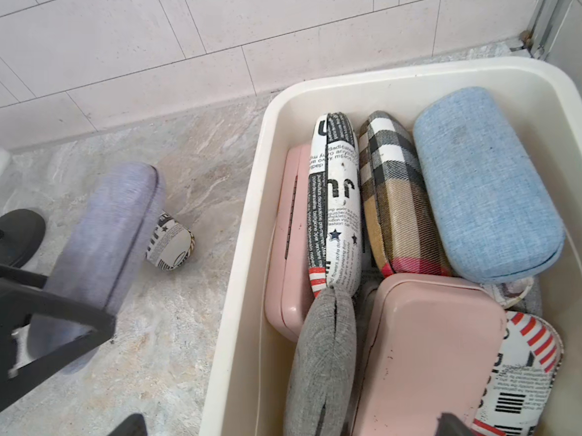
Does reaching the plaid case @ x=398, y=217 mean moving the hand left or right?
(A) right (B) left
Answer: (A) right
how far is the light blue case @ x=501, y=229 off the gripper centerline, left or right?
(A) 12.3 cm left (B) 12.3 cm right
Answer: (B) 12.3 cm right
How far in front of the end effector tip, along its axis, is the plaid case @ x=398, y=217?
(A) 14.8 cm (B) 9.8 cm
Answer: (A) 14.8 cm
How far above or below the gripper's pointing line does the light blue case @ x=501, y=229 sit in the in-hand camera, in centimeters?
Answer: 0.6 cm up
